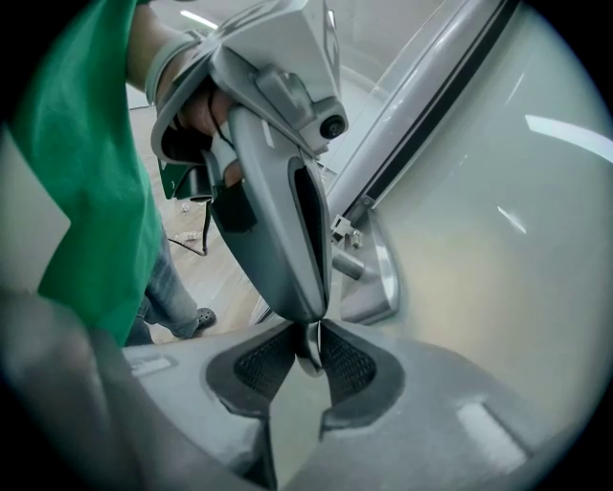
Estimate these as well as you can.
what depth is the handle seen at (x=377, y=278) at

10.8 centimeters

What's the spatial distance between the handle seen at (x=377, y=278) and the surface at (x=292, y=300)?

7.0 centimeters

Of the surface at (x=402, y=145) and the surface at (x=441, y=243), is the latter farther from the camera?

no

